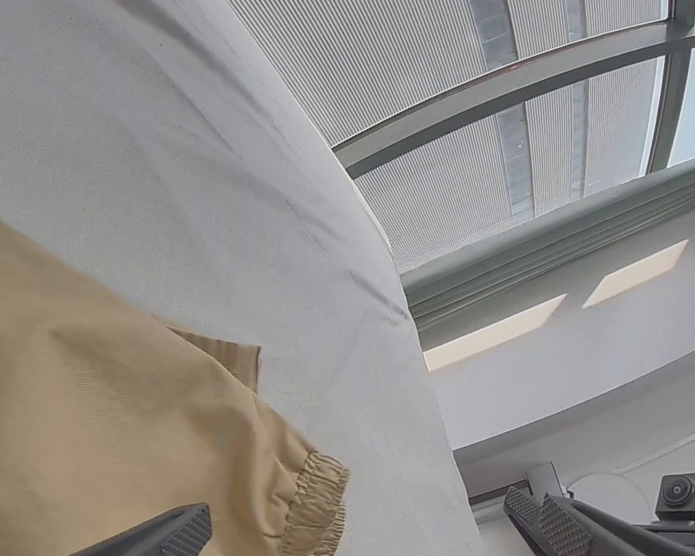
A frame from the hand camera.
Q: distance from camera to the spot at pixel (429, 153)? Answer in feet. Round it. Answer in a sentence.
A: The spot at pixel (429, 153) lies at roughly 4 ft from the camera.
Q: Depth of the spot at pixel (447, 182) from the viewer? Answer in feet. Round it. Answer in a sentence.
A: In this image, the depth of the spot at pixel (447, 182) is roughly 5 ft.
Q: Please tell me the depth of the spot at pixel (678, 214) as seen from the camera. Answer in feet. Round it. Answer in a sentence.
A: The distance from the camera to the spot at pixel (678, 214) comes out to 5 ft.
Q: Please give distance of the spot at pixel (429, 153) from the spot at pixel (678, 214). Answer in feet. Round it. Answer in a sentence.
A: The straight-line distance between the spot at pixel (429, 153) and the spot at pixel (678, 214) is 6 ft.
Q: Say whether the spot at pixel (191, 520) sits closer to the lens than the spot at pixel (250, 445) does.
A: yes
